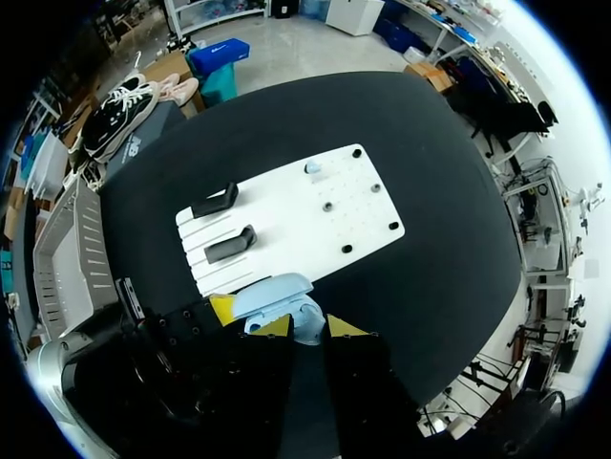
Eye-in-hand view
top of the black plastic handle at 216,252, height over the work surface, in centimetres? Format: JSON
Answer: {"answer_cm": 4.5}
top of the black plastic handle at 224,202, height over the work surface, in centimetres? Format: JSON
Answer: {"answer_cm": 4.2}
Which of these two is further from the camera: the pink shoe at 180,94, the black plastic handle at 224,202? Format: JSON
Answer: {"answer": "pink shoe"}
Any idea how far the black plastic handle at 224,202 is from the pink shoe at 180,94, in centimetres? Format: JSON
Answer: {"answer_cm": 65.2}
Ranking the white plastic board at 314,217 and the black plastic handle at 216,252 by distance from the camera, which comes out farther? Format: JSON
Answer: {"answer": "white plastic board"}
